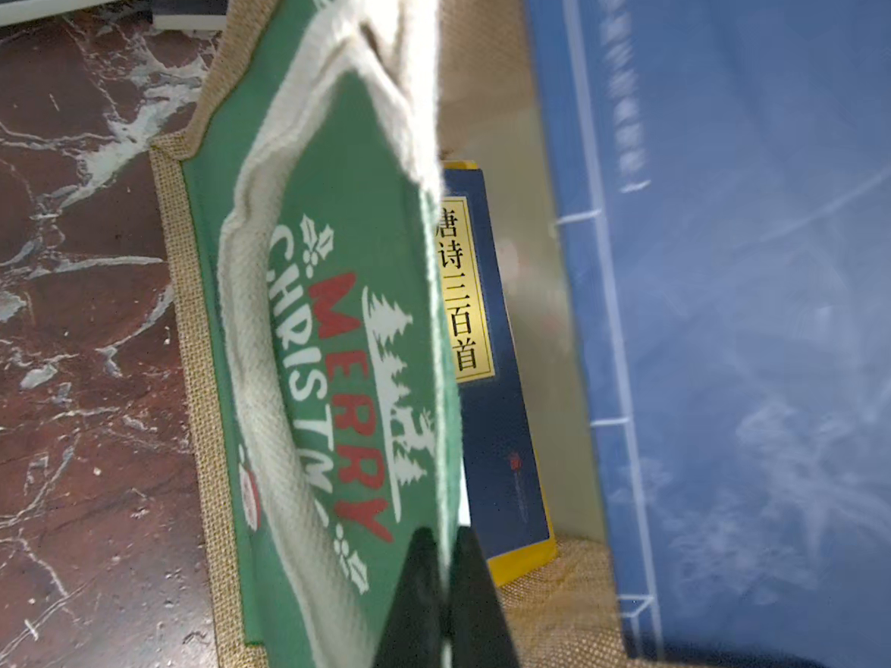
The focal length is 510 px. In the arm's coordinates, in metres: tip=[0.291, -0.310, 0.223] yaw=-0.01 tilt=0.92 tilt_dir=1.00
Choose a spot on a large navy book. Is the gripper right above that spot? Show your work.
Large navy book: pixel (886, 489)
Spot straight below the gripper: (334, 505)
Offset right in the picture ≈ 0.075 m
Offset up in the picture ≈ 0.008 m
Picture right, in the arm's axes = (cos(yaw), sin(yaw)) = (cos(-0.01), sin(-0.01)) = (1.000, -0.010)
Picture up, in the arm's axes = (-sin(yaw), cos(yaw)) = (0.010, 1.000)
Move = offset right × picture right + offset up × picture up = 0.075 × (1.000, -0.010) + 0.008 × (0.010, 1.000) = (0.075, 0.007) m
Target = tip + move = (0.291, -0.310) + (0.075, 0.007) = (0.366, -0.303) m
Distance to move = √(0.075² + 0.007²) = 0.075 m
Lined up (within 0.02 m)? 0.075 ≥ 0.02, so no
